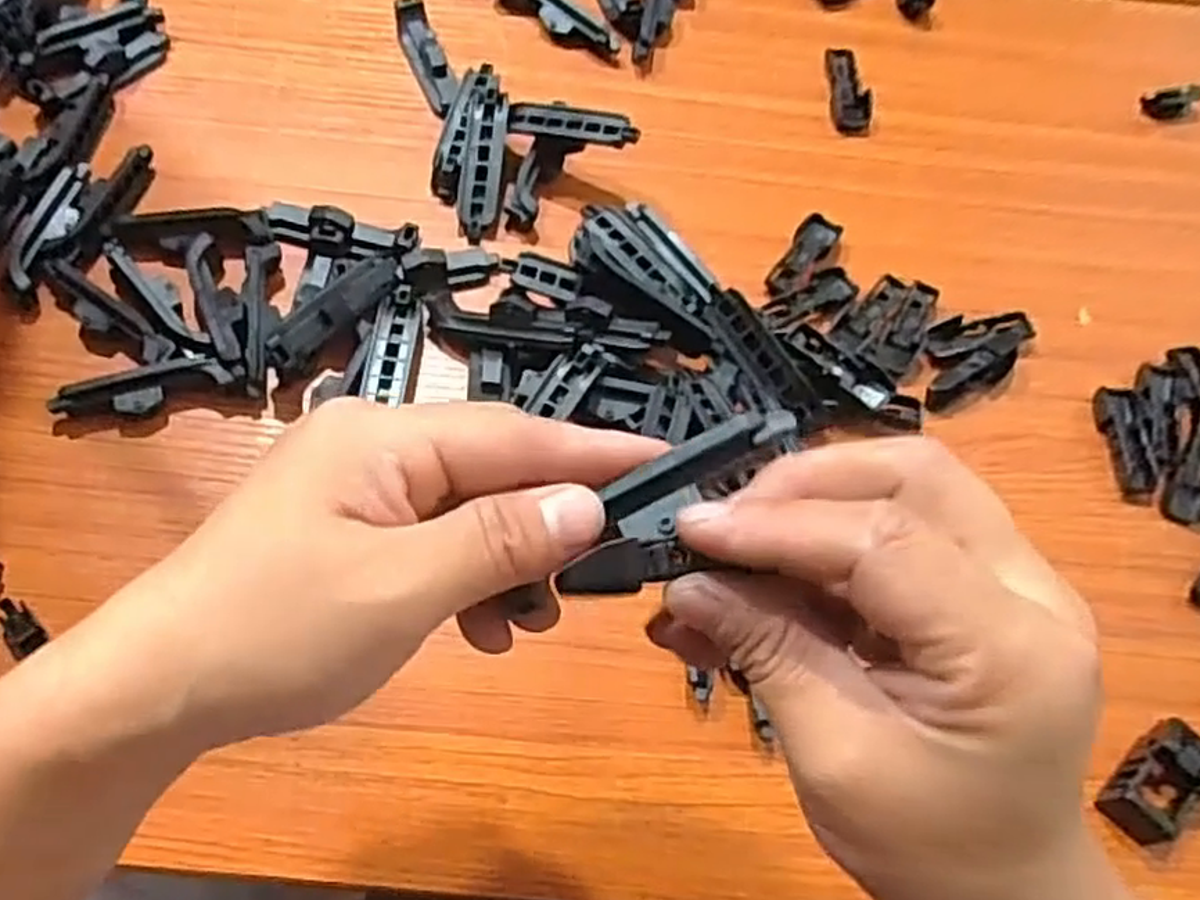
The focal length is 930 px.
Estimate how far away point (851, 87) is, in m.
0.475
